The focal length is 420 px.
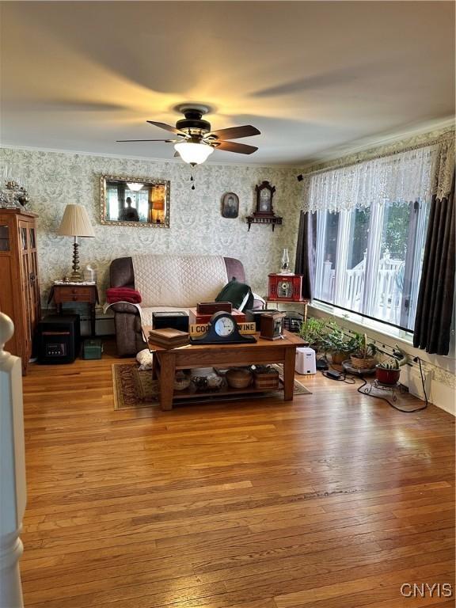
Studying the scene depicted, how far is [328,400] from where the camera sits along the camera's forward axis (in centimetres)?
367

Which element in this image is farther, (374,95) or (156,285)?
(156,285)

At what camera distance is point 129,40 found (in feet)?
6.81

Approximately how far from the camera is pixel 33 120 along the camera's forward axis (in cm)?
370

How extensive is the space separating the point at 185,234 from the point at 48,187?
1792mm

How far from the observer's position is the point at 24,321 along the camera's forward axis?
409 cm

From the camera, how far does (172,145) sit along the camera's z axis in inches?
180

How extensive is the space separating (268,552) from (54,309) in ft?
14.1

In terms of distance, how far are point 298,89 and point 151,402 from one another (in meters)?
2.60

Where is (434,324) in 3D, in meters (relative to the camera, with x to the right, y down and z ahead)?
(1.71, 0.17, 3.45)

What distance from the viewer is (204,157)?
3.21 meters

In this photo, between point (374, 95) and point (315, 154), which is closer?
point (374, 95)

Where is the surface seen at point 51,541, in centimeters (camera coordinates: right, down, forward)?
(-82, 110, 193)

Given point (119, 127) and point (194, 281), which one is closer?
point (119, 127)

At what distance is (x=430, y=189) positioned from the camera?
3525mm

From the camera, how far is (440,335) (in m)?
3.40

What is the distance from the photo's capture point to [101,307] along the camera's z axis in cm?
543

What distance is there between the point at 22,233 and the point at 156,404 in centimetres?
223

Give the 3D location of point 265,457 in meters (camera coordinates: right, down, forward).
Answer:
(0.24, 1.00, 2.70)

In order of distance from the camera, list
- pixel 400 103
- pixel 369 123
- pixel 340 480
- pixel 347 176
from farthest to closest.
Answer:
pixel 347 176 → pixel 369 123 → pixel 400 103 → pixel 340 480

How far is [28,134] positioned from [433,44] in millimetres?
3803

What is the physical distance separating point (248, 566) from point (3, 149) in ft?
16.6

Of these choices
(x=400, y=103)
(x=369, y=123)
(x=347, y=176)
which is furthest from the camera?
(x=347, y=176)
